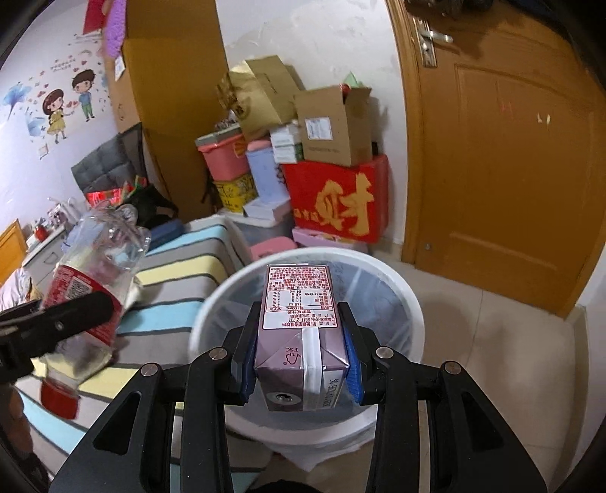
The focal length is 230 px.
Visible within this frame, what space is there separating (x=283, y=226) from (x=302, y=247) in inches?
4.90

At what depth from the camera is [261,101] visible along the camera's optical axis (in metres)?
0.707

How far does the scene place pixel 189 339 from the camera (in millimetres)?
226

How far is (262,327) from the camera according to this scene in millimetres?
93

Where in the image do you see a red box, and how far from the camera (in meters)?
(337, 201), 0.846 meters

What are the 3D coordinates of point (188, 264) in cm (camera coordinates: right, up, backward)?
(-17.6, -2.1, -34.9)

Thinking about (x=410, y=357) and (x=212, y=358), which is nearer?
(x=212, y=358)

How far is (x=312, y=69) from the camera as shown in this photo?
2.390 feet

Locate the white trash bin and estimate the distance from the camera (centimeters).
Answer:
[402, 281], 23.0 centimeters

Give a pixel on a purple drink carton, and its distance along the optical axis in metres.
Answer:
[297,326], 0.093 metres

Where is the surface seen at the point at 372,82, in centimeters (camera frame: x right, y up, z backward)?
(26.5, 59.3, -62.9)

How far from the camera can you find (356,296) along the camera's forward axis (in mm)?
300

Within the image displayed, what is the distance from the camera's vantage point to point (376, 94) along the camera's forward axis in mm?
652

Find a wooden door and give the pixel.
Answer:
(504, 152)

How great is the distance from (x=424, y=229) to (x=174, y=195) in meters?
1.132

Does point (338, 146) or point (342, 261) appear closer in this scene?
point (342, 261)

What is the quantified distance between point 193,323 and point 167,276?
0.429 ft

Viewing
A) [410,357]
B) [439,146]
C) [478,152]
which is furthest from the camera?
[439,146]

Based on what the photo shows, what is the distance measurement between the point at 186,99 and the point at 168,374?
1.238m

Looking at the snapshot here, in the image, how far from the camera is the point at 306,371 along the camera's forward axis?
0.255ft

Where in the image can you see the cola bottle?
(91, 281)

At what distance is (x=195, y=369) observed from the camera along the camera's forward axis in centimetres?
6.6
